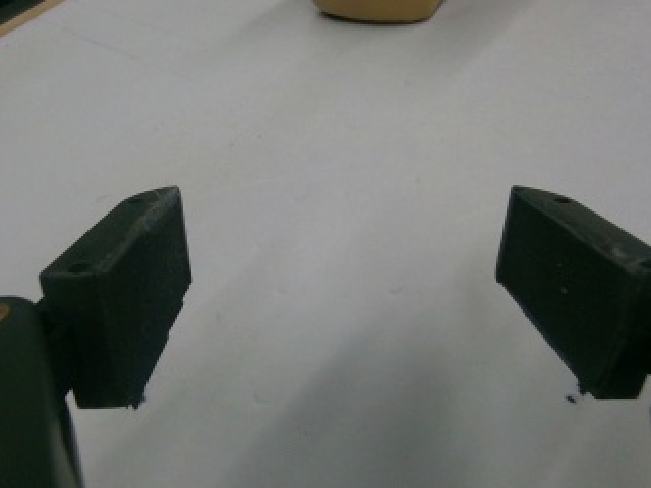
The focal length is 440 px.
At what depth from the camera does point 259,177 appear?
0.595ft

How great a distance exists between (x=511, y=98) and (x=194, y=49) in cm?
18.3

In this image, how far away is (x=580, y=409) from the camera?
108 mm

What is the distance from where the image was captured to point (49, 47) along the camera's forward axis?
30.8 cm

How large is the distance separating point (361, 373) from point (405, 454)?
24 mm

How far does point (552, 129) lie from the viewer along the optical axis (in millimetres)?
165

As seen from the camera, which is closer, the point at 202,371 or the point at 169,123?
the point at 202,371

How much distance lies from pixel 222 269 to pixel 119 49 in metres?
0.208

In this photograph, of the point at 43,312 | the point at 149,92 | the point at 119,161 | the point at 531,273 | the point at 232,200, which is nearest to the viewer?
the point at 43,312

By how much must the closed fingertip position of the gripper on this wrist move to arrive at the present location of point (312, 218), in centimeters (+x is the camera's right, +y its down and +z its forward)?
(-0.9, -0.5, 5.4)

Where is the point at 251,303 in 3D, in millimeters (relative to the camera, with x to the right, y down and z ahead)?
(-24, 20, 145)

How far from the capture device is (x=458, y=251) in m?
0.142

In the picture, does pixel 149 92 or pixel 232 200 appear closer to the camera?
pixel 232 200

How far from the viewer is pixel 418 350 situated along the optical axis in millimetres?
125

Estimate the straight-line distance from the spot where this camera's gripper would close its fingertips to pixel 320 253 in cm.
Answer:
4.5

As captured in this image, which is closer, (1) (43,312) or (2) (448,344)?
(1) (43,312)

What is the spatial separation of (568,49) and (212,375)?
0.640ft

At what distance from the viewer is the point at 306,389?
12.5 cm

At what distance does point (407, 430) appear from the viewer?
0.370ft

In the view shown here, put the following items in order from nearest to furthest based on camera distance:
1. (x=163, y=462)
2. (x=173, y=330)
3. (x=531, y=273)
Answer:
1. (x=531, y=273)
2. (x=163, y=462)
3. (x=173, y=330)

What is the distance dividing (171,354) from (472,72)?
0.551ft

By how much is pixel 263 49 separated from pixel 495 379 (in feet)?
0.681

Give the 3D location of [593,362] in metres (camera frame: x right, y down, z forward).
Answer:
(0.049, 0.022, 0.081)

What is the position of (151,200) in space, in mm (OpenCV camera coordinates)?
(-39, -10, 98)

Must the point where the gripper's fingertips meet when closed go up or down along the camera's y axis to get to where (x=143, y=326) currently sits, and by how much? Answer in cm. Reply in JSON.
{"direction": "down", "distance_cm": 2.0}

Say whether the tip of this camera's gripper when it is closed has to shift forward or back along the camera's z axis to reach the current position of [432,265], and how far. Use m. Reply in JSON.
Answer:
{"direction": "forward", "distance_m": 0.033}

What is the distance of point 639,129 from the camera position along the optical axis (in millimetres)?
157
